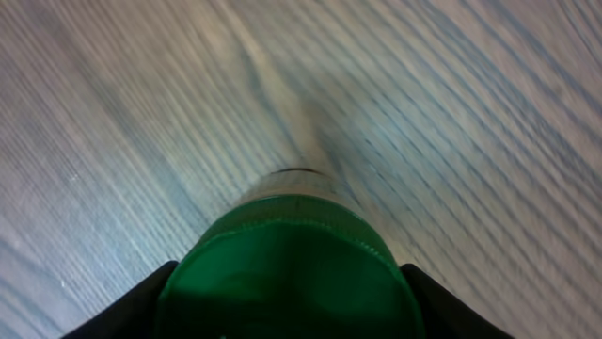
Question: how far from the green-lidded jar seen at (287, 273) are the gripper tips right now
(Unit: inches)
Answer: 1.1 inches

